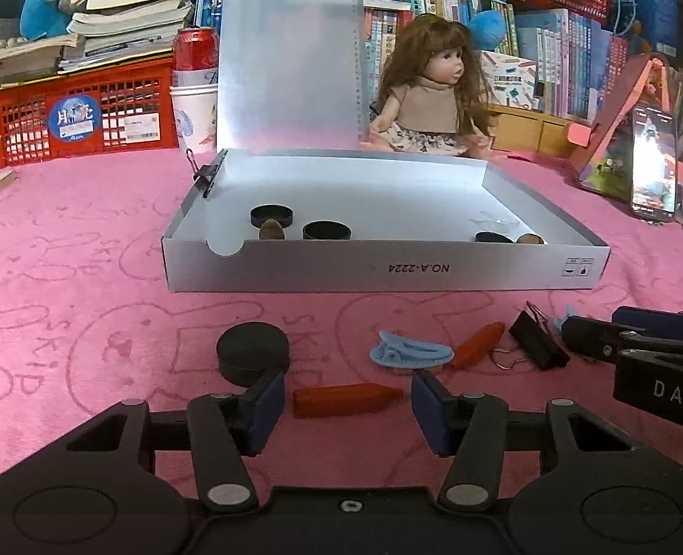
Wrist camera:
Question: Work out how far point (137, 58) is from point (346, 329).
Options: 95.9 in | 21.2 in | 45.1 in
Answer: 21.2 in

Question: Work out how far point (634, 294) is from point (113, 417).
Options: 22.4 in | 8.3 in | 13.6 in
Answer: 13.6 in

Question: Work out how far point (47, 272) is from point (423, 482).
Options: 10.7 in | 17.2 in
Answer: 10.7 in

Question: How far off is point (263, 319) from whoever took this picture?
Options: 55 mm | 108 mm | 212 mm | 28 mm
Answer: 212 mm

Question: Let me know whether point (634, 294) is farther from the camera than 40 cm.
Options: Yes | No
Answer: No

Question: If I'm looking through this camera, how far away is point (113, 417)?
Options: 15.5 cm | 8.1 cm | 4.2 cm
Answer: 8.1 cm

